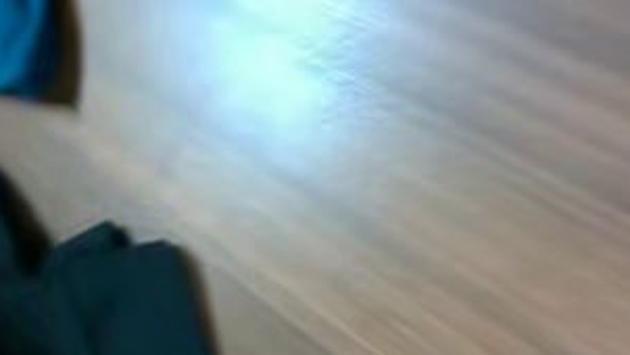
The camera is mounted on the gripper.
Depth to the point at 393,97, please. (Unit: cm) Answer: about 30.8cm
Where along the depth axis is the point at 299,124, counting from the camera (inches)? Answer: about 12.7in
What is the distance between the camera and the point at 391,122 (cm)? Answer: about 30.7cm
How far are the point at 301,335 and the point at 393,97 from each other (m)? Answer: about 0.114m
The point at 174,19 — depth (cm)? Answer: about 35.3cm
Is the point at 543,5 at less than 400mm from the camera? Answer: yes
